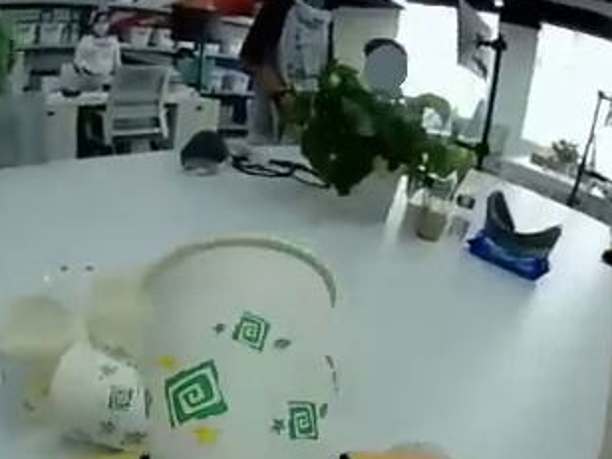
the potted plant near (x=362, y=126) distance from lens - 734 millimetres
the white paper cup near (x=237, y=350) distance from lens - 98 millimetres
the spot at (x=344, y=354) distance from lens - 426 millimetres
the spot at (x=442, y=187) distance from lens - 808 millimetres
